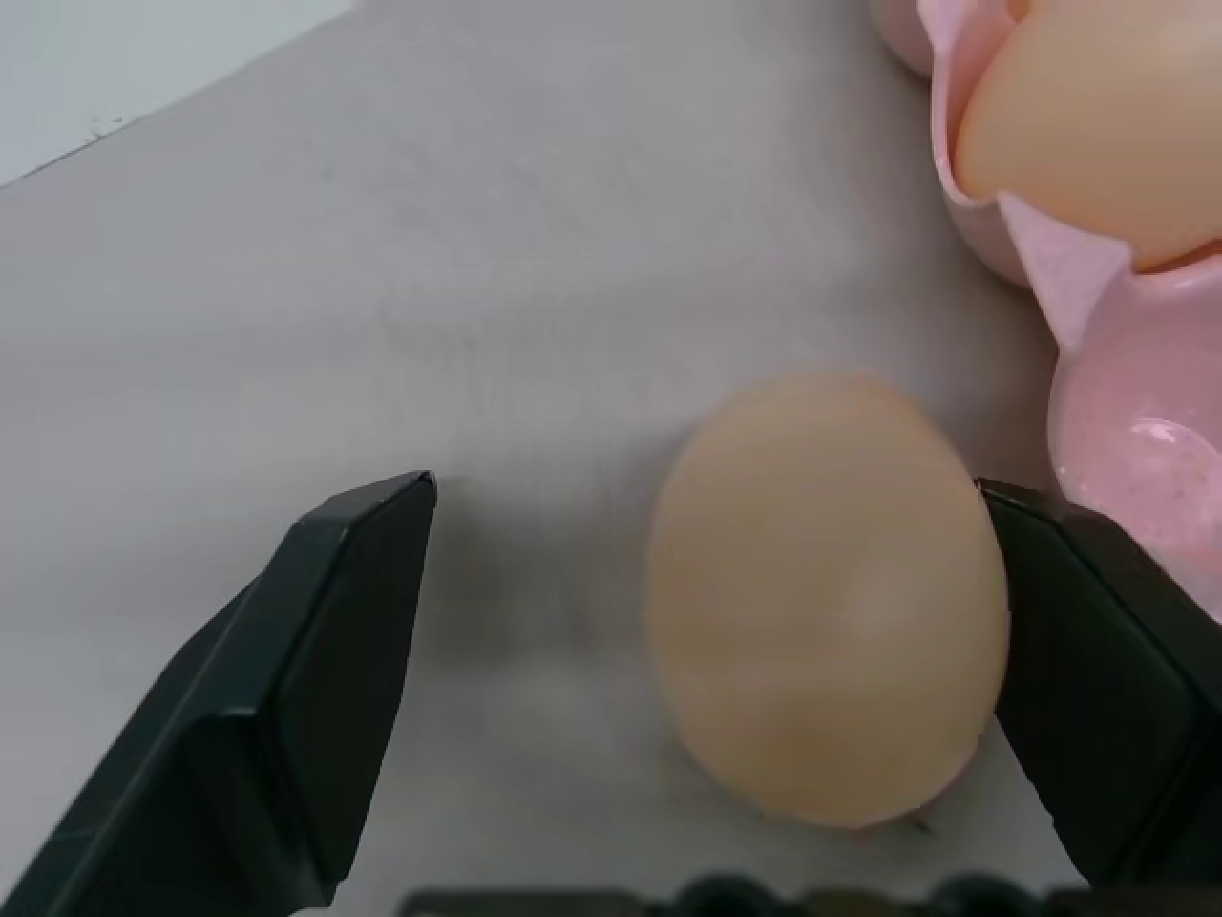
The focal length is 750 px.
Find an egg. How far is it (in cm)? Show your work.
Position in the image: (829, 616)
Opposite edges: (646, 600), (1005, 600)
Apparent size = 1005 - 646 = 359 px
Physical size ≈ 3.8 cm
Depth = focal length · physical size / apparent size = 750 · 3.8 / 359 = 7.9 cm
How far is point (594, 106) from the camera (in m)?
0.129
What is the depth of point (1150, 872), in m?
0.063
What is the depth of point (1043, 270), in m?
0.085
